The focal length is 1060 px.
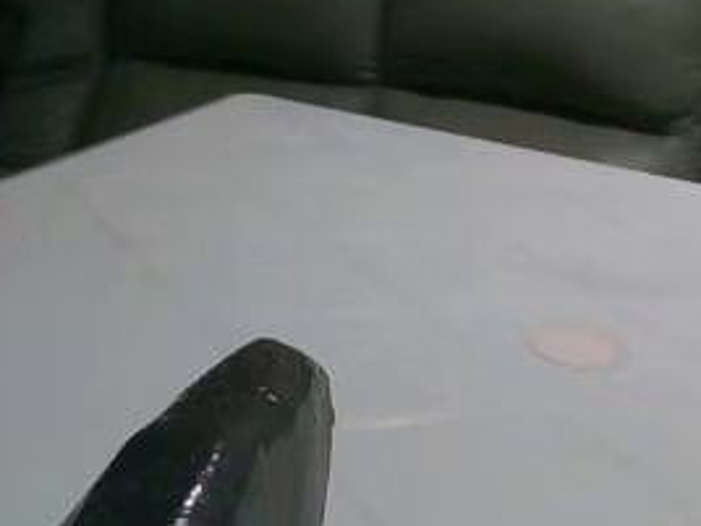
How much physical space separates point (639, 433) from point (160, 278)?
250 mm

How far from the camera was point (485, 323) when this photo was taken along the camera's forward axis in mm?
520

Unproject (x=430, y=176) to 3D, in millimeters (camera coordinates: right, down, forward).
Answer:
(64, -67, 841)

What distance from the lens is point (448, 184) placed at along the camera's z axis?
83.3 cm

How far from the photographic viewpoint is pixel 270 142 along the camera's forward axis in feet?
2.90

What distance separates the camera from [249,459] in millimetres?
76

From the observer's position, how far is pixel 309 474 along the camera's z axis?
0.305 feet

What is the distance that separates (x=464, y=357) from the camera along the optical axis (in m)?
0.48

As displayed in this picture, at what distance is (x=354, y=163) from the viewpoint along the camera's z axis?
2.814ft

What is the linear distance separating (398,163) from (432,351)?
1.298ft

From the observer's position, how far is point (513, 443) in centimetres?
41.2

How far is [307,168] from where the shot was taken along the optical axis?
841 mm

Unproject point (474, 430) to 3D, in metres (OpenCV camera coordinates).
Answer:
(0.050, 0.067, 0.419)

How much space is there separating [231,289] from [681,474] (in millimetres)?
245

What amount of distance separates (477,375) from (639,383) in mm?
75

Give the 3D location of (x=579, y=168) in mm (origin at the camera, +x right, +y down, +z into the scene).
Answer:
(192, -79, 877)
